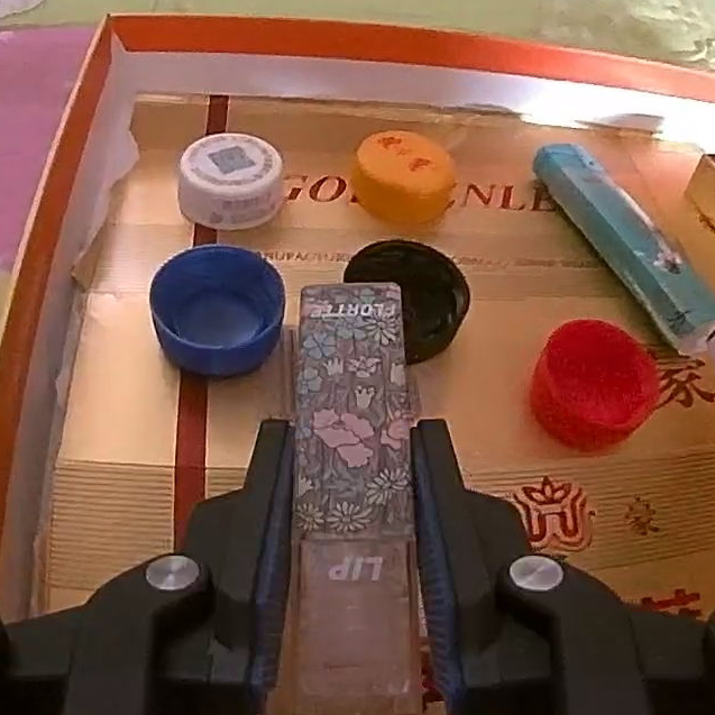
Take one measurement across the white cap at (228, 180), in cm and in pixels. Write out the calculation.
Real size ≈ 2.8 cm
Edges: (177, 180), (283, 180)
Size in the image = 283 - 177 = 106 px
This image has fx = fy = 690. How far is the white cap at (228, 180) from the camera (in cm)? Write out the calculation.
Depth = focal length · real size / size in the image = 690 · 2.8 / 106 = 18.2 cm
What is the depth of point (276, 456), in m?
0.107
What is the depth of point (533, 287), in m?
0.185
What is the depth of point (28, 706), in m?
0.063
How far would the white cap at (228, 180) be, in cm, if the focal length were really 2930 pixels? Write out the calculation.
Depth = focal length · real size / size in the image = 2930 · 2.8 / 106 = 77.4 cm
